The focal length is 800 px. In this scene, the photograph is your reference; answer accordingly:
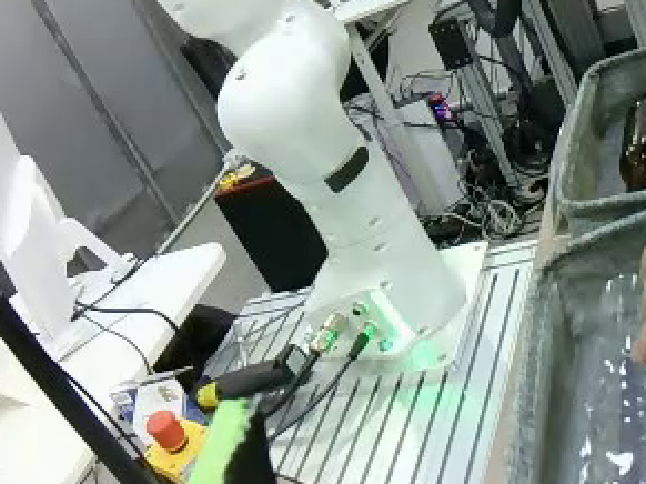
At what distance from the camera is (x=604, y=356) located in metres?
0.552

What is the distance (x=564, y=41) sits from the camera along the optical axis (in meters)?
2.629

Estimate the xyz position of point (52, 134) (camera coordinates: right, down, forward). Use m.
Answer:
(-1.179, -0.440, 3.302)

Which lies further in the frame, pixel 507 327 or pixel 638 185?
pixel 507 327

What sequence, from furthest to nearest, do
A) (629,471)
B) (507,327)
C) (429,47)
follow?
1. (429,47)
2. (507,327)
3. (629,471)

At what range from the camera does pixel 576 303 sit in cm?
56.4

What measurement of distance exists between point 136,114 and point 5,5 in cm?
87.5

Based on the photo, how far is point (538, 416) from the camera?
0.471 metres

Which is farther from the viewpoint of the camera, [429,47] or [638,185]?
[429,47]

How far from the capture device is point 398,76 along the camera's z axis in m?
2.580

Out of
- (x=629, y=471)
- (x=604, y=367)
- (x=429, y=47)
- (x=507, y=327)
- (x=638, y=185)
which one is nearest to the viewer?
(x=629, y=471)

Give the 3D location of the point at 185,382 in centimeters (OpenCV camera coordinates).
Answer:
(-19.1, 19.2, 107.6)

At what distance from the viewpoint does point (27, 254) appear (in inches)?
37.41

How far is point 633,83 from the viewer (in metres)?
0.823

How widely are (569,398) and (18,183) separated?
2.828 ft

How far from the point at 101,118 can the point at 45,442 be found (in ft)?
9.198

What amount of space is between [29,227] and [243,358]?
1.148 feet

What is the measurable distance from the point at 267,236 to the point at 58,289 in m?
1.927

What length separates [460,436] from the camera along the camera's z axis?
0.797 metres

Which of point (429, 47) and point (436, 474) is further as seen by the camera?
point (429, 47)

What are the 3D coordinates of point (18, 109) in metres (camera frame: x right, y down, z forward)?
(-1.282, -0.521, 3.147)

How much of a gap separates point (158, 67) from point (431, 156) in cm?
191.1

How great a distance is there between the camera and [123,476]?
667mm
